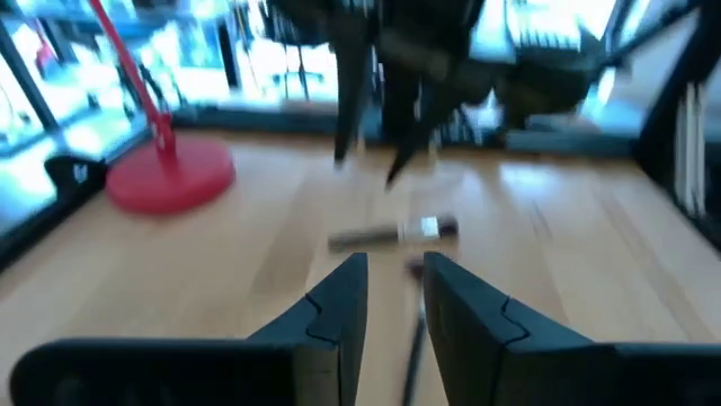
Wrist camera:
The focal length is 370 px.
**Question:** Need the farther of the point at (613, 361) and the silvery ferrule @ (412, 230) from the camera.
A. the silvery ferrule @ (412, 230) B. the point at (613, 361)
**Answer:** A

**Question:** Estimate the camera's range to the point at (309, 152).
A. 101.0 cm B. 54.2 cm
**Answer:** B

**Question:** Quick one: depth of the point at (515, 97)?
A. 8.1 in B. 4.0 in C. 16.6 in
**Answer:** A

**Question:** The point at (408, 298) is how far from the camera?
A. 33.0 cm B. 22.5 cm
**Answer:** A

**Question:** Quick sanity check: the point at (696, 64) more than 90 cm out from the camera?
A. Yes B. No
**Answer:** B

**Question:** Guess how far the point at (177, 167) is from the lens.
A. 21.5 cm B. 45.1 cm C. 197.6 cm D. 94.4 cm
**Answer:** B

